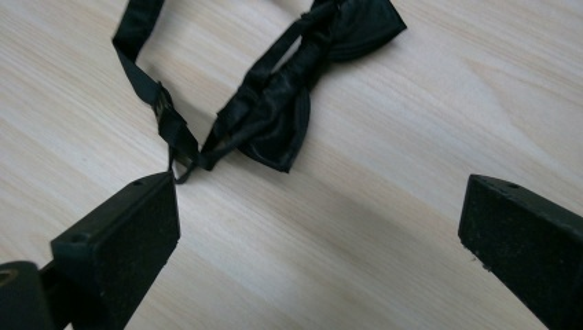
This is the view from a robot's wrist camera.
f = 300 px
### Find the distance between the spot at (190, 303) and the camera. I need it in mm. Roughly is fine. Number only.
154

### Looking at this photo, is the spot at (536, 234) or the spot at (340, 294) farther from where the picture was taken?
spot at (340, 294)

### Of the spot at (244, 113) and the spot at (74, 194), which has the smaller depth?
spot at (244, 113)

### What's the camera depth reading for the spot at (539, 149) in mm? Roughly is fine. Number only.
137

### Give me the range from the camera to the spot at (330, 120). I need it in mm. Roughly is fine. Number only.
150

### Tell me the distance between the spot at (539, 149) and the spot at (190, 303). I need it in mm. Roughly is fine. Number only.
186

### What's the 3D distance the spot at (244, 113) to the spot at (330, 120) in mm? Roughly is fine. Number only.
43

